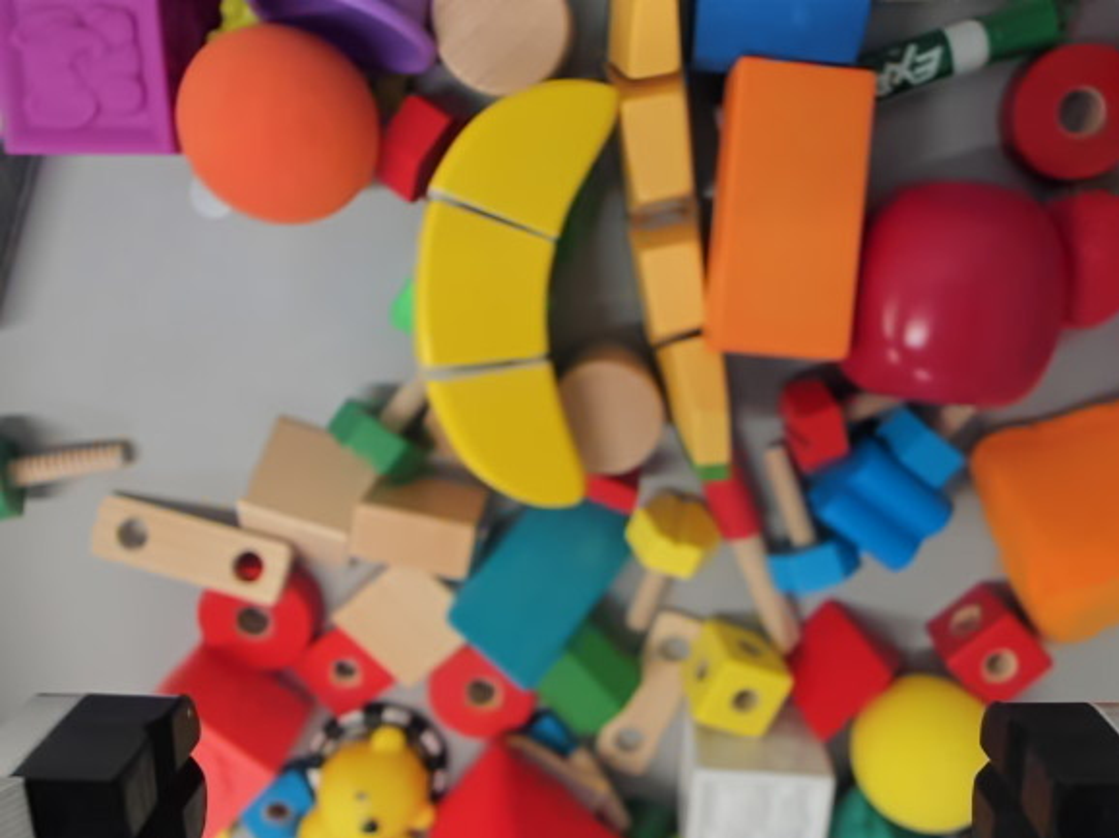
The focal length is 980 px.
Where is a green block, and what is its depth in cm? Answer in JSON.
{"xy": [591, 682], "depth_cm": 39.5}
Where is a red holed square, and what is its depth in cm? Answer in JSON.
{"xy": [988, 647], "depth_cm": 39.7}
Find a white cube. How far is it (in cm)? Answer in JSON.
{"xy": [756, 794], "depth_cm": 39.4}
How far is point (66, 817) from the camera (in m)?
0.090
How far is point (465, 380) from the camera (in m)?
0.309
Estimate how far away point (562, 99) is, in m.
0.302
